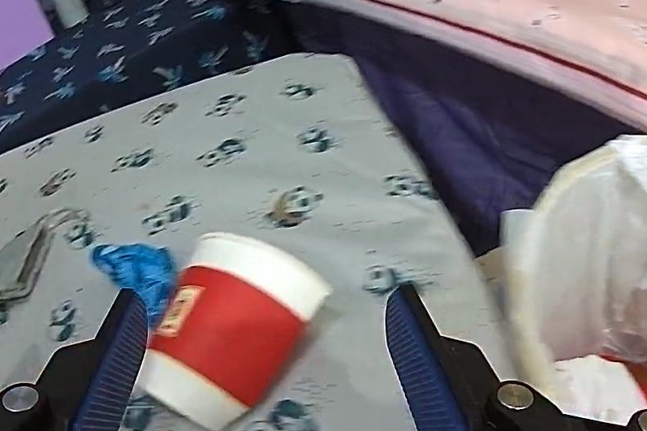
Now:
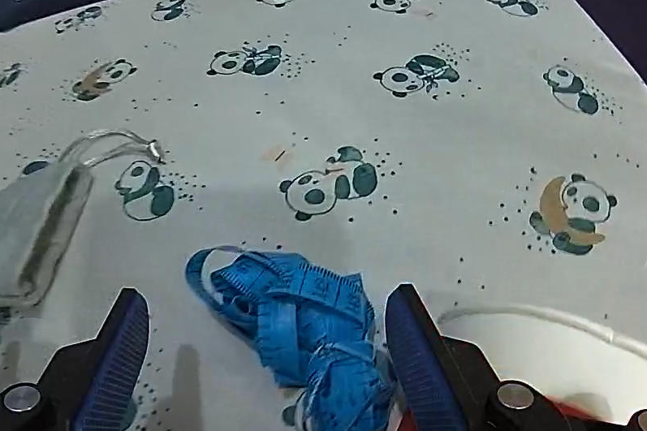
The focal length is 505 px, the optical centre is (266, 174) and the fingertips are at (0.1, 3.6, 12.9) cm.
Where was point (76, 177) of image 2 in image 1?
[43, 233]
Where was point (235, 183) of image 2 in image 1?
[122, 224]
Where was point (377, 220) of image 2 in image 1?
[188, 228]
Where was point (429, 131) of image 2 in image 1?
[222, 181]
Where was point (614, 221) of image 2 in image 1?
[318, 208]
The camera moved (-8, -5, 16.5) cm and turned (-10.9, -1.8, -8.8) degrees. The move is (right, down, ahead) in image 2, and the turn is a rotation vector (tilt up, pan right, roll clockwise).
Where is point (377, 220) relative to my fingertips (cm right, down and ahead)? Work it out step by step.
Match in image 1: (188, 228)
Lens distortion: small
With the camera's turn undone = (188, 228) rotated by (10.9, 1.8, 8.8) degrees = (204, 121)
Parallax in x = 204 − 377 = -173 px
Pixels from centre = 204 − 266 = -62 px
Depth = (focal length × move right − pixels from centre × move ahead) ÷ parallax = (505 × (-8) − (-62) × 16.5) ÷ (-173) = (-4040 − (-1023)) ÷ (-173) = -3017 ÷ (-173) = 17.4 cm
Right of the camera = (x − centre x) × depth ÷ focal length = (377 − 266) × 17.4 ÷ 505 = 3.8 cm
Down from the camera = (y − centre y) × depth ÷ focal length = (220 − 174) × 17.4 ÷ 505 = 1.6 cm
Offset = (right, down, depth) − fingertips = (3.8, 1.6, 17.4) − (0.1, 3.6, 12.9) = (3.7, -2.0, 4.5) cm
Between the fingers? no
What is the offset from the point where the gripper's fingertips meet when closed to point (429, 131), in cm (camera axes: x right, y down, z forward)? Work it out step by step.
Match in image 1: (222, 181)
Lens distortion: small
With the camera's turn undone = (222, 181) rotated by (10.9, 1.8, 8.8) degrees = (244, 79)
Parallax in x = 244 − 429 = -185 px
Pixels from centre = 244 − 266 = -22 px
Depth = (focal length × move right − pixels from centre × move ahead) ÷ parallax = (505 × (-8) − (-22) × 16.5) ÷ (-185) = (-4040 − (-363)) ÷ (-185) = -3677 ÷ (-185) = 19.9 cm
Right of the camera ≈ 6.7 cm
Down from the camera ≈ -1.8 cm
Offset = (right, down, depth) − fingertips = (6.7, -1.8, 19.9) − (0.1, 3.6, 12.9) = (6.6, -5.4, 7.0) cm
Between the fingers? no
